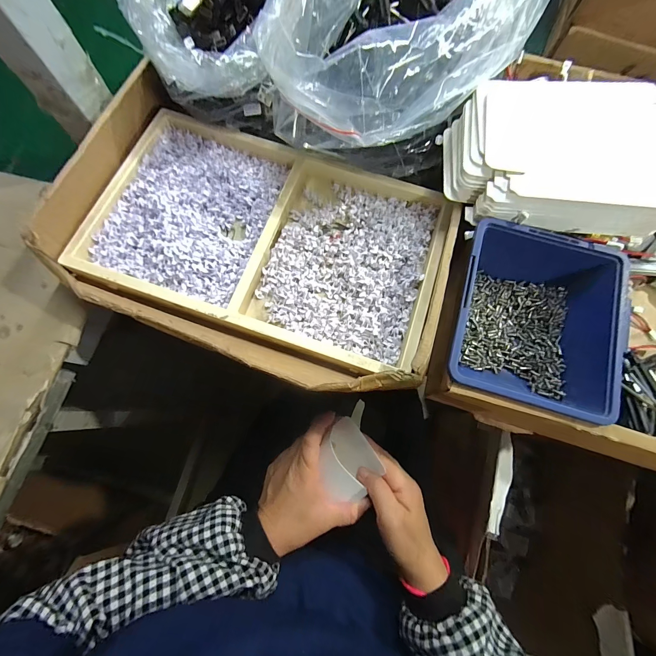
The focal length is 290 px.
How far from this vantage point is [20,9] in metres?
0.199

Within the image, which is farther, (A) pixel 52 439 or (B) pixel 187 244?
(A) pixel 52 439

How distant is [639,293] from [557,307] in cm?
11.2

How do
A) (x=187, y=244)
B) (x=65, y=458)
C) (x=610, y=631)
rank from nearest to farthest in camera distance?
(x=187, y=244)
(x=610, y=631)
(x=65, y=458)

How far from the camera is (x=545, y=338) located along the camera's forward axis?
0.265 m

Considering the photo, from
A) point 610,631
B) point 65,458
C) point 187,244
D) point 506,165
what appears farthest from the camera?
point 65,458

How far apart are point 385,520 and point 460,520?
1.804ft

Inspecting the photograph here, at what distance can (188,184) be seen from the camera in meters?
0.284

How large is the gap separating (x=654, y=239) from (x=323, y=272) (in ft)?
1.041

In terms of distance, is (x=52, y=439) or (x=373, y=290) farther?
(x=52, y=439)

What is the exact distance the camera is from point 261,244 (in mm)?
274

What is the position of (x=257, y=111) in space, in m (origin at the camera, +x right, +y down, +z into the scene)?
(-0.070, -0.216, 0.294)

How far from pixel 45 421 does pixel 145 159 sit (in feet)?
0.883

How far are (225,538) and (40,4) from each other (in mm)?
437

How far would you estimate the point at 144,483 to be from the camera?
1.000 metres

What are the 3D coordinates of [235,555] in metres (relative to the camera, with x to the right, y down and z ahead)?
(-0.081, 0.201, 0.259)

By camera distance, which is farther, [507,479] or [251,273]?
[507,479]

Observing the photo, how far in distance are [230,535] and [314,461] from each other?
0.319 feet

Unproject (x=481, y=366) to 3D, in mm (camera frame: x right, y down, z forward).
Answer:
(134, 34, 256)

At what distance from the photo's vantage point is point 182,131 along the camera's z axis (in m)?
0.314

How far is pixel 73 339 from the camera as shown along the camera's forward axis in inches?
10.88

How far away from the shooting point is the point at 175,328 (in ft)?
0.812

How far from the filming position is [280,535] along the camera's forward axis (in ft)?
0.923
